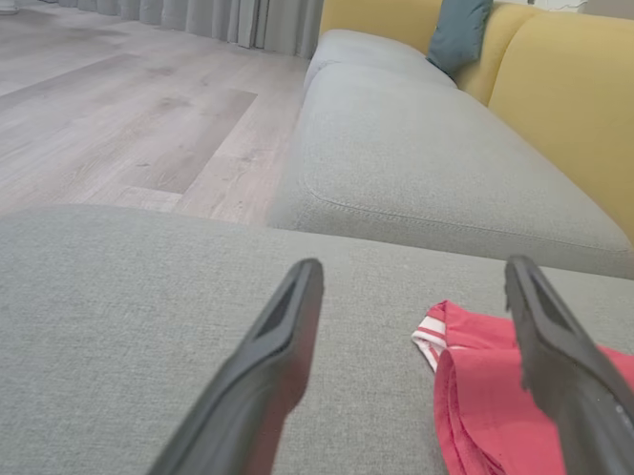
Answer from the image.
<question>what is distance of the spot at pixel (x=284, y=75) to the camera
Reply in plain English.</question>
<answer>The z-distance from the camera to the spot at pixel (x=284, y=75) is 2.864 m.</answer>
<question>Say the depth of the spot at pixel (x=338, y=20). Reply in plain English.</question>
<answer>The distance from the camera to the spot at pixel (x=338, y=20) is 2.683 m.</answer>
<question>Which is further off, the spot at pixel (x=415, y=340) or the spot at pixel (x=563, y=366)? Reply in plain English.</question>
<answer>Of the spot at pixel (x=415, y=340) and the spot at pixel (x=563, y=366), the camera is farther from the spot at pixel (x=415, y=340).</answer>
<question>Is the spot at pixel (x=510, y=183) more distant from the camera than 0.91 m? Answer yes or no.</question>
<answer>No</answer>
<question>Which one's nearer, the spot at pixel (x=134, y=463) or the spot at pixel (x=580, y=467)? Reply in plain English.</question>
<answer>Of the spot at pixel (x=134, y=463) and the spot at pixel (x=580, y=467), the one in front from the camera's view is the spot at pixel (x=580, y=467).</answer>
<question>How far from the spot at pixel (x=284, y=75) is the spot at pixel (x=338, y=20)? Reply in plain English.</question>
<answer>The spot at pixel (x=284, y=75) lies at a distance from the spot at pixel (x=338, y=20) of about 0.457 m.</answer>
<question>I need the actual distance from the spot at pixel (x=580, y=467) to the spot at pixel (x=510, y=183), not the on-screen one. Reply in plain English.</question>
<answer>The spot at pixel (x=580, y=467) and the spot at pixel (x=510, y=183) sit about 0.701 m from each other.</answer>
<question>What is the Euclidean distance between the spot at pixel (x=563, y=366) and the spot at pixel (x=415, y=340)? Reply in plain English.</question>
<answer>The real-world distance between the spot at pixel (x=563, y=366) and the spot at pixel (x=415, y=340) is approximately 0.249 m.</answer>
